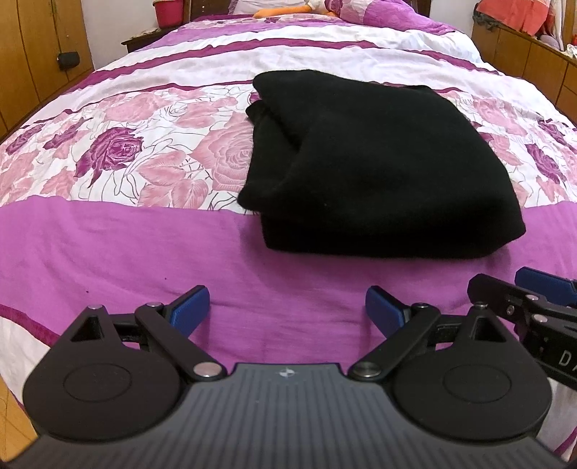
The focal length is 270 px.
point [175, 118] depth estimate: 29.2 centimeters.
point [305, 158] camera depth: 14.1 centimeters.
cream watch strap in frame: No.
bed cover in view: Yes.
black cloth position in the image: [379, 162]
